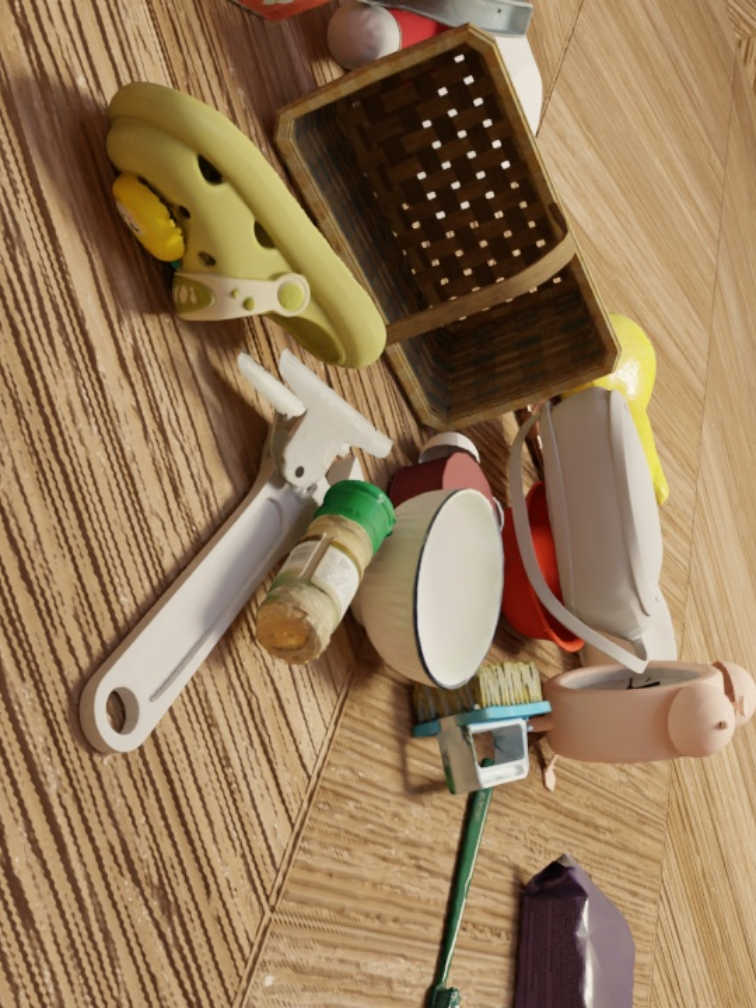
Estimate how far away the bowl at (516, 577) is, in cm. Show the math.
Edge pixels: (533, 484), (576, 651)
Real span across the view ≈ 13.1 cm
Apparent span = √((576 - 533)² + (651 - 484)²) = 172 px
Focal length ≈ 1280 px
Depth = focal length × real span / apparent span = 1280 × 13.1 / 172 = 97.5 cm
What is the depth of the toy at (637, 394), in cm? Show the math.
Edge pixels: (613, 313), (662, 504)
Real span across the view ≈ 17.4 cm
Apparent span = √((662 - 613)² + (504 - 313)²) = 197 px
Depth = focal length × real span / apparent span = 1280 × 17.4 / 197 = 113.1 cm
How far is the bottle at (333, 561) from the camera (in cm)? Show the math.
Edge pixels: (373, 484), (275, 656)
Real span across the view ≈ 10.3 cm
Apparent span = √((373 - 275)² + (656 - 484)²) = 198 px
Depth = focal length × real span / apparent span = 1280 × 10.3 / 198 = 66.6 cm
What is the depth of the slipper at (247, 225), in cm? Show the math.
Edge pixels: (131, 82), (348, 367)
Real span across the view ≈ 18.3 cm
Apparent span = √((348 - 131)² + (367 - 82)²) = 358 px
Depth = focal length × real span / apparent span = 1280 × 18.3 / 358 = 65.4 cm
